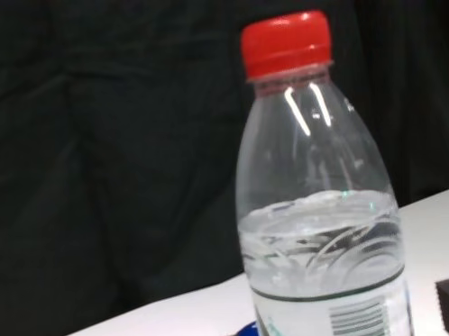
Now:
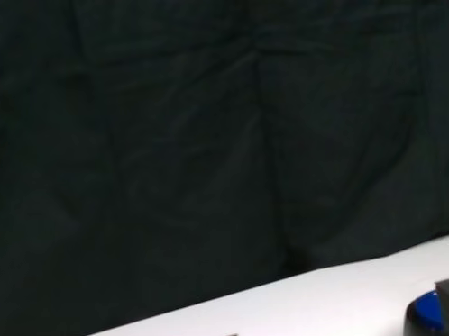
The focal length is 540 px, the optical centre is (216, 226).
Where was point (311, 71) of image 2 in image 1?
[128, 96]
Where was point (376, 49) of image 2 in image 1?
[194, 76]
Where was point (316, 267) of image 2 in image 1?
[150, 300]
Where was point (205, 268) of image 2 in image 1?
[21, 314]
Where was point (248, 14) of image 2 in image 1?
[53, 34]
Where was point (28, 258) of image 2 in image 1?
out of view
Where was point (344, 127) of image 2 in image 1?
[168, 154]
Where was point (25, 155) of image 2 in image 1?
out of view
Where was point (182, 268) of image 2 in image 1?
out of view
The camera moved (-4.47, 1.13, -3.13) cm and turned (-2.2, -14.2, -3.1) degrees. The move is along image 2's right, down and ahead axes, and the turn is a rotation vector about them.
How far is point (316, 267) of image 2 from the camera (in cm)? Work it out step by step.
Match in image 1: (150, 300)
Lens distortion: small
Corrected for the turn = (150, 300) rotated by (2.2, 14.2, 3.1) degrees = (281, 279)
Shift in x = 281 − 316 = -35 px
Pixels from centre = 281 − 216 = 65 px
Depth = (focal length × move right − pixels from centre × move ahead) / shift = (540 × (-4.47) − 65 × (-3.13)) / (-35) = (-2413.8 − (-203.45)) / (-35) = -2210.35 / (-35) = 63.2 cm
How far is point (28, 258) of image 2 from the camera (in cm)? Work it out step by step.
Match in image 1: out of view, so can't triangulate
Estimated depth ≈ 53.3 cm
